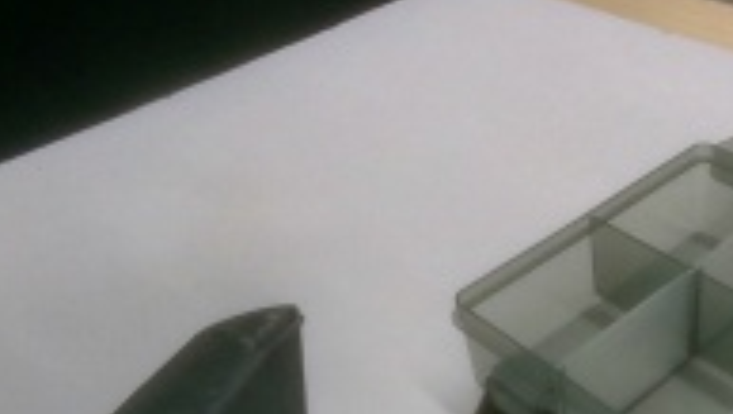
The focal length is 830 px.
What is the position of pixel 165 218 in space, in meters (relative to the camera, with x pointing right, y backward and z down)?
(-0.096, -0.431, 0.007)

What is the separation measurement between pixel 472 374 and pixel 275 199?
0.165m

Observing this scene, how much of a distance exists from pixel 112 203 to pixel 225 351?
0.385 m

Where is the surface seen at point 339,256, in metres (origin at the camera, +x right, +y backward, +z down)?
(-0.010, -0.374, 0.022)

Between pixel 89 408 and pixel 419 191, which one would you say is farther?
pixel 419 191

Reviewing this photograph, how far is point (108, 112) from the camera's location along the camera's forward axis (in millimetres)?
632

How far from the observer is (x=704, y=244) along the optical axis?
1.047ft

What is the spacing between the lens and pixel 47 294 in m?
0.396

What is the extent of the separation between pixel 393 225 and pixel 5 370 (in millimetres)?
169

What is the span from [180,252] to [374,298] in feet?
0.350

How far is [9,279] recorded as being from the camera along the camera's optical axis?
16.27 inches

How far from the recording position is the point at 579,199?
1.213 feet

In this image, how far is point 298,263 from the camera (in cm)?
37.5

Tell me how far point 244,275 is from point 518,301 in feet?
0.461

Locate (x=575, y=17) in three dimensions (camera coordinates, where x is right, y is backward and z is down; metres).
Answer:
(0.136, -0.533, -0.122)

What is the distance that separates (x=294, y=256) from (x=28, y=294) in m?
0.120

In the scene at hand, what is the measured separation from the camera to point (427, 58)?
1.724ft

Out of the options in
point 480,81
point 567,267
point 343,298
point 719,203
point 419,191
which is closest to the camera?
point 567,267

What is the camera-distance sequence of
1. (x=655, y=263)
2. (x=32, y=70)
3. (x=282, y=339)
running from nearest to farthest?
(x=282, y=339)
(x=655, y=263)
(x=32, y=70)

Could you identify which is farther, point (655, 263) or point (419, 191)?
point (419, 191)

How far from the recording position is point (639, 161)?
38.4cm

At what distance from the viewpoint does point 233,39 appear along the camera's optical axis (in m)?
0.673

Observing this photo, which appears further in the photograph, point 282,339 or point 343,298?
point 343,298
